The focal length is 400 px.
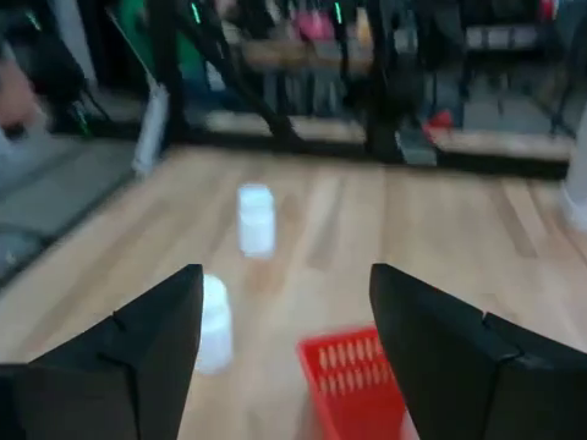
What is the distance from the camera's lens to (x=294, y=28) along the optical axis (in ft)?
5.63

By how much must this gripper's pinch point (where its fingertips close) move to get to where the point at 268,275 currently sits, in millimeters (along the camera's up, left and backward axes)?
(-41, 28, -310)

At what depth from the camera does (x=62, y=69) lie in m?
0.69

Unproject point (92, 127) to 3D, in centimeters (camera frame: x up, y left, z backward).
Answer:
(18.1, 39.5, -74.8)

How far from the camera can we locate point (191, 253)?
44.6cm

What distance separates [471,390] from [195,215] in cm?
47.5

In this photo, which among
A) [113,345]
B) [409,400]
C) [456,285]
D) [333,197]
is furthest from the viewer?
[333,197]

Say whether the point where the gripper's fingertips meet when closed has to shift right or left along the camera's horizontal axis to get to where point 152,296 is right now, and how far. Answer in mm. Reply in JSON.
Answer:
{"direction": "left", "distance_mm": 30}

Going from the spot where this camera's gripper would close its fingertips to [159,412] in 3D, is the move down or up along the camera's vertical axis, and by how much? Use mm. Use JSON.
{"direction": "down", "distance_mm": 17}

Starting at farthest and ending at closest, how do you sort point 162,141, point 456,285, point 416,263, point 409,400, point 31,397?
point 162,141 → point 416,263 → point 456,285 → point 409,400 → point 31,397

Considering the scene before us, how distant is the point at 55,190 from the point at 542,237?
655mm

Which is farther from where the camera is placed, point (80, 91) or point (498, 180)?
point (80, 91)

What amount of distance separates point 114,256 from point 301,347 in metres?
0.27

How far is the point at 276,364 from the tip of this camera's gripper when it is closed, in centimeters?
23.8

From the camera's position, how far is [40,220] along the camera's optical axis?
0.49m

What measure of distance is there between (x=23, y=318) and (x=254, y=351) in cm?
22.2

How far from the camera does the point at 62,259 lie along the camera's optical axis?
427 mm

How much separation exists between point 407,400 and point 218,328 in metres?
0.22

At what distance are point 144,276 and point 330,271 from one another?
0.645ft

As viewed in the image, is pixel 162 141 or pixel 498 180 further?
pixel 162 141

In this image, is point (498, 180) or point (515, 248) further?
point (498, 180)

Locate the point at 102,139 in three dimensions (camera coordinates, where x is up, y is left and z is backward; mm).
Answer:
(155, 370, -738)

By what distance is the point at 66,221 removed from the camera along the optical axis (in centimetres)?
49.1

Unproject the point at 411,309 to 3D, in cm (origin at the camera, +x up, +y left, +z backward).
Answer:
(-1.9, -2.5, -8.7)

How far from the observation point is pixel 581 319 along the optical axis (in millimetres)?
383

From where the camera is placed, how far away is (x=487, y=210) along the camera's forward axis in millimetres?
545

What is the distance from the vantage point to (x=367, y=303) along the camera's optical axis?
1.279 feet
